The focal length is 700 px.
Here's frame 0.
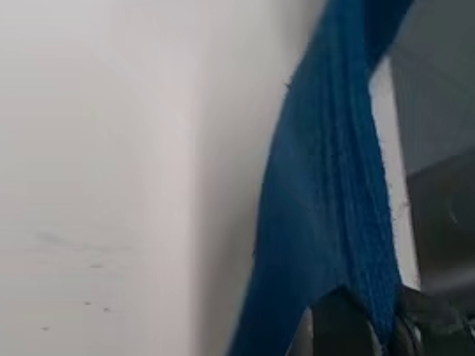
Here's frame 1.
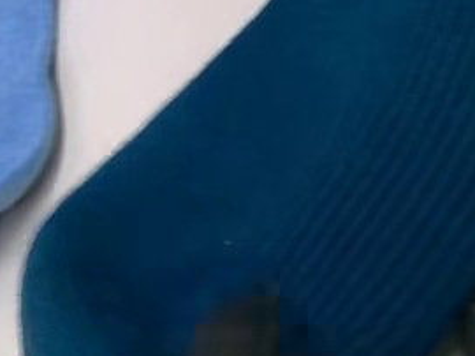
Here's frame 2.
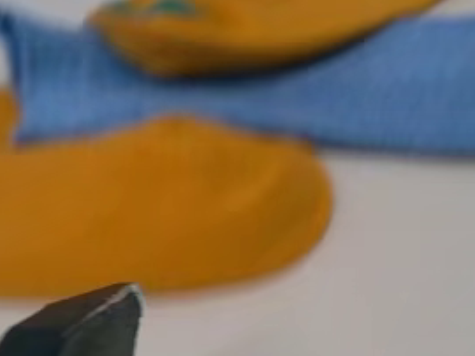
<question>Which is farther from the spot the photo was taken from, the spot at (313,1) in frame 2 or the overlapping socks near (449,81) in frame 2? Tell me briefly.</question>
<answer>The spot at (313,1) in frame 2 is the farther one.</answer>
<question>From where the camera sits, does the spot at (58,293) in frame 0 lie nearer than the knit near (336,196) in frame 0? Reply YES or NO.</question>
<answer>NO.</answer>
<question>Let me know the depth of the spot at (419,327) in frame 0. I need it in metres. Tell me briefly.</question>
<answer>0.073 metres.</answer>
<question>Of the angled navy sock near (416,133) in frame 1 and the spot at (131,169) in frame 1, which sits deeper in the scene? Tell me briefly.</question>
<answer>The spot at (131,169) in frame 1, I'd say.</answer>
